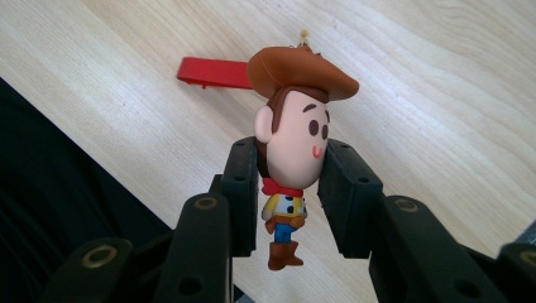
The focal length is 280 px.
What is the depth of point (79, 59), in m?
0.227
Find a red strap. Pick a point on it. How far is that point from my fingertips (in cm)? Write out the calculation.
Where the fingertips would meet: at (289, 167), depth ≈ 11.2 cm
Red strap: at (204, 72), depth ≈ 20.3 cm
Forward = object depth - fingertip depth = 20.3 - 11.2 = 9.1 cm
Right of the fingertips ≈ -5.6 cm
Down from the fingertips ≈ -6.5 cm
Total distance = √(forward² + right² + down²) = √(9.1² + (-5.6)² + (-6.5)²) = 12.5 cm
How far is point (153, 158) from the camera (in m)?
0.230
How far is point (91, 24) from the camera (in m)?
0.225
